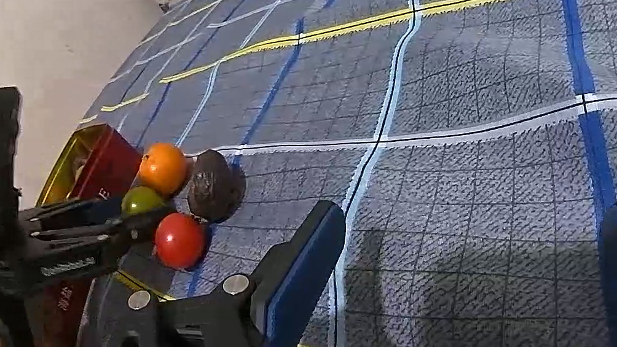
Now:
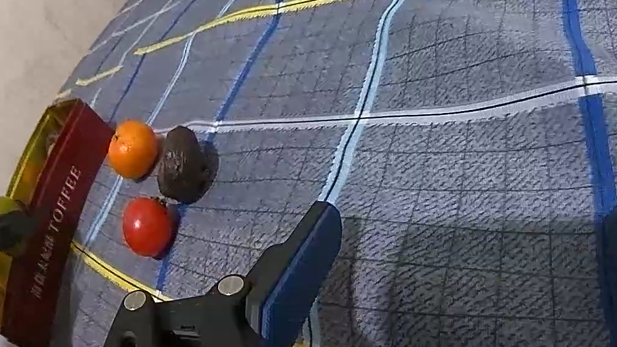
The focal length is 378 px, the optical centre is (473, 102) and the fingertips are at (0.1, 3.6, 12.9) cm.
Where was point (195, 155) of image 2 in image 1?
[224, 177]
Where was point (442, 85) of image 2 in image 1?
[453, 108]
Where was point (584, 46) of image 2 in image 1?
[586, 66]
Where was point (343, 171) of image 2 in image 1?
[361, 186]
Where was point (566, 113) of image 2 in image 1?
[568, 131]
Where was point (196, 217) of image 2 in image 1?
[227, 235]
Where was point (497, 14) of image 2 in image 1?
[505, 39]
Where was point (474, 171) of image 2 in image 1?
[484, 186]
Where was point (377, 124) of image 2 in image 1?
[394, 147]
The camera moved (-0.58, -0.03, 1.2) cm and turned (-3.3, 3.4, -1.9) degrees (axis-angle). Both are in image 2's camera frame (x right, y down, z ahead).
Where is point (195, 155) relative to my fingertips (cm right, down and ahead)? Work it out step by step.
In image 1: (224, 177)
Lens distortion: too large to triangulate
Depth: about 15.3 cm
Right of the camera: about -14.1 cm
Down from the camera: about 2.7 cm
From the fingertips = (right, down, depth) - fingertips = (-14.1, 2.7, 15.3) - (0.1, 3.6, 12.9) = (-14.2, -0.9, 2.4) cm
Is that point where the fingertips would close? no
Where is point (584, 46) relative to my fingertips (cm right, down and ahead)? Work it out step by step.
In image 1: (586, 66)
Lens distortion: small
Without the rotation = (586, 66) rotated by (3.3, -3.4, 1.9) degrees = (564, 48)
Disparity in x = 564 - 584 = -20 px
Pixels from centre = 564 - 473 = 91 px
Depth = (focal length * move right - pixels from centre * move ahead) / disparity = (378 * (-0.58) - 91 * 1.2) / (-20) = (-219.24 - 109.2) / (-20) = -328.44 / (-20) = 16.4 cm
Right of the camera: about 5.0 cm
Down from the camera: about -2.5 cm
From the fingertips = (right, down, depth) - fingertips = (5.0, -2.5, 16.4) - (0.1, 3.6, 12.9) = (4.9, -6.1, 3.5) cm
Is that point where the fingertips would close? no
